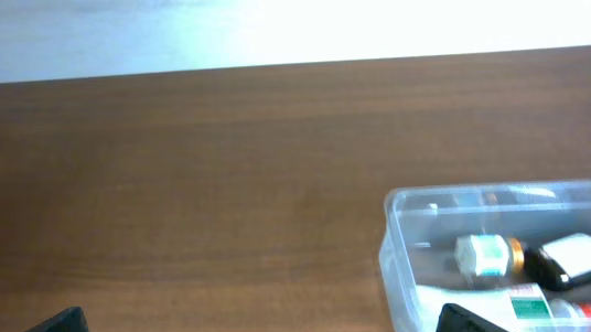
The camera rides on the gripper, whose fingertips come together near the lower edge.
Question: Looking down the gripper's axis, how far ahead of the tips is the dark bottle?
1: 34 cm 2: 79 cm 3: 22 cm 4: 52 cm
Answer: 3

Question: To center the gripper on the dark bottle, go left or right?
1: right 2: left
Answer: 1

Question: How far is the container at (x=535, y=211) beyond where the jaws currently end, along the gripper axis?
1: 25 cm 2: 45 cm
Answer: 1

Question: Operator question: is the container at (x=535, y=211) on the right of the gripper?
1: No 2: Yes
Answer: 2

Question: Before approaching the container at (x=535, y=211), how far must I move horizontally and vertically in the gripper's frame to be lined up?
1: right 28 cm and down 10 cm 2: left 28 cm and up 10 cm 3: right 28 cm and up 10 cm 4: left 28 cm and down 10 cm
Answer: 1

